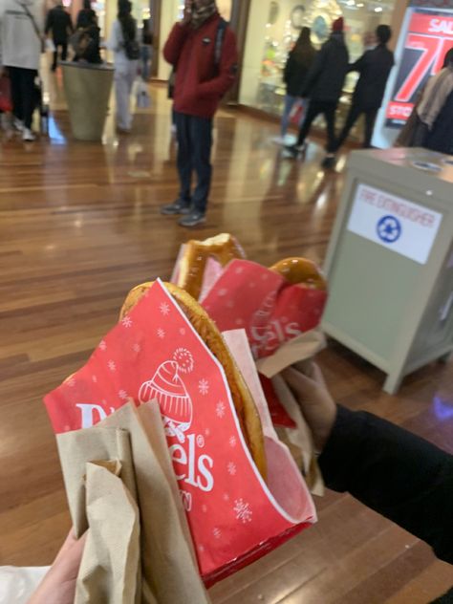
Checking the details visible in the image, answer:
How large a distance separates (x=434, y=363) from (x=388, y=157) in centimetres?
104

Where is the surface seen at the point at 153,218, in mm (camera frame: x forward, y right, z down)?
(3545, -528, -604)

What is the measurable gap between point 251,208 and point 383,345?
2.24 metres

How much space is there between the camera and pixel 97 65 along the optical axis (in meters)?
4.70

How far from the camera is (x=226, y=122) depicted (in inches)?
294

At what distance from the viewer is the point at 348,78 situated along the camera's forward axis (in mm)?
7234

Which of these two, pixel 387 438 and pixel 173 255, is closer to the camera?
pixel 387 438

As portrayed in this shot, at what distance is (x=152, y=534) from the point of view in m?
0.50

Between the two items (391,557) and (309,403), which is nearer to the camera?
(309,403)

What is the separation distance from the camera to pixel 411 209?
1.86 meters

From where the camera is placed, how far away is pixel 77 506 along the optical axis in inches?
20.3

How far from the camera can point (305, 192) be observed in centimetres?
472

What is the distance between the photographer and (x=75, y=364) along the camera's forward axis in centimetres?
198

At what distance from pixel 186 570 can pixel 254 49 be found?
30.0 feet

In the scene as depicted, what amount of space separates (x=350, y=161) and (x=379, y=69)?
4024 mm

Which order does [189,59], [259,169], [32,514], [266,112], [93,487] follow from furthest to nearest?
[266,112]
[259,169]
[189,59]
[32,514]
[93,487]

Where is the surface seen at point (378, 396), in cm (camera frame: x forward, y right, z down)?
(208, 65, 40)

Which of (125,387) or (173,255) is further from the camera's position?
(173,255)

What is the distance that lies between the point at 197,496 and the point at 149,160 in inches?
188

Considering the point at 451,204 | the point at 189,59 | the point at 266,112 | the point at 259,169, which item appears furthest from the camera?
the point at 266,112

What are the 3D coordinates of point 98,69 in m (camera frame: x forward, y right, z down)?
(4.62, -1.20, -2.19)

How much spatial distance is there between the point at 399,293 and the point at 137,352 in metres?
1.65

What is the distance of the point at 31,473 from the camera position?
59.4 inches
